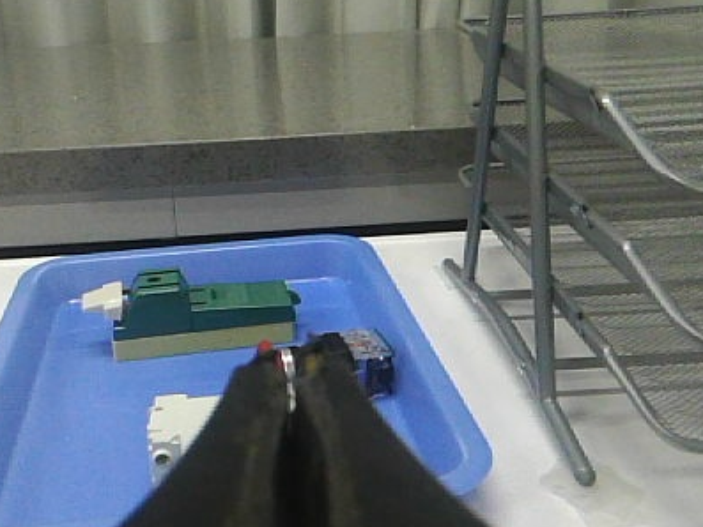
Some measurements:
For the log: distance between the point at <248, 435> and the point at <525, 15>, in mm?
Looks like 409 millimetres.

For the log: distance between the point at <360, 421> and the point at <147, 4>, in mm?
Looks like 1245 millimetres.

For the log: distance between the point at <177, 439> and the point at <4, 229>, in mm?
Looks like 397 millimetres.

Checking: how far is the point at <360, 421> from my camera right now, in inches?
4.0 inches, roughly.

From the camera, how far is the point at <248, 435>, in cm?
I'd say 9.9 centimetres.

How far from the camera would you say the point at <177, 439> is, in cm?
Close to 41.8 centimetres.

